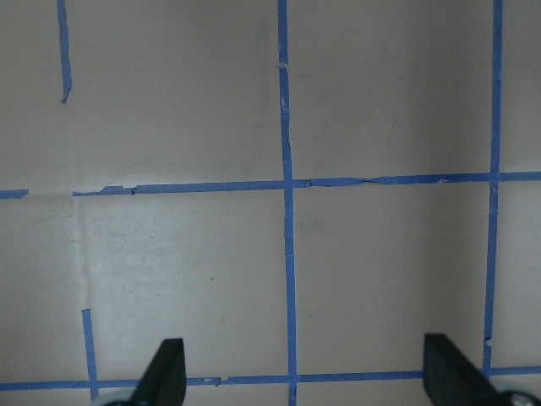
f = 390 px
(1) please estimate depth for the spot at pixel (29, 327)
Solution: About 18.7 inches
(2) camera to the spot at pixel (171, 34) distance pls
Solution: About 17.1 inches
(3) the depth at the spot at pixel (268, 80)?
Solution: About 17.3 inches
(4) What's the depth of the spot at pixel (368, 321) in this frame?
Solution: About 18.7 inches
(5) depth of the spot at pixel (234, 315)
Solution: About 18.6 inches
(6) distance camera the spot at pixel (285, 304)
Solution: About 18.6 inches
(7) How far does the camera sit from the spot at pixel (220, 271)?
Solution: About 18.4 inches
